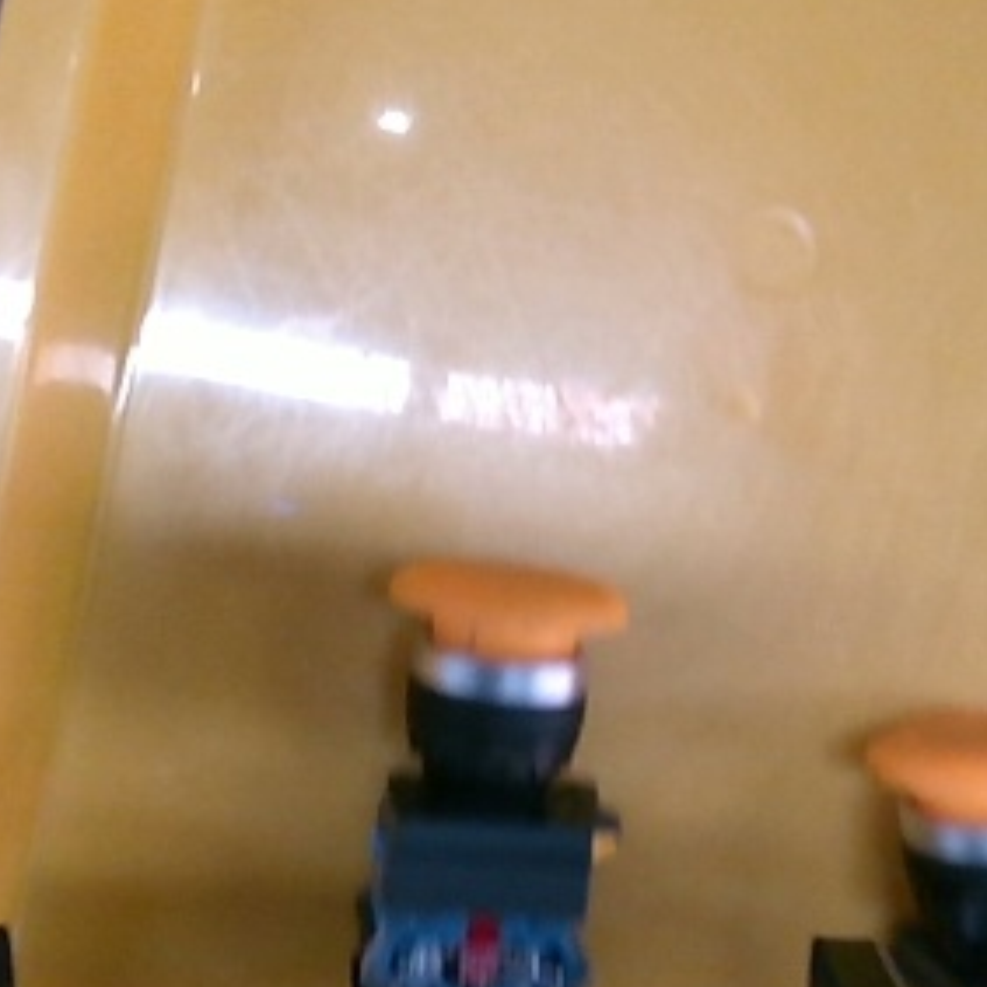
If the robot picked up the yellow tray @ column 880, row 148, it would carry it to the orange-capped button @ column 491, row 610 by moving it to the left in the frame.
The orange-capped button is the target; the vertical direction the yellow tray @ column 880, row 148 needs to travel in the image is down.
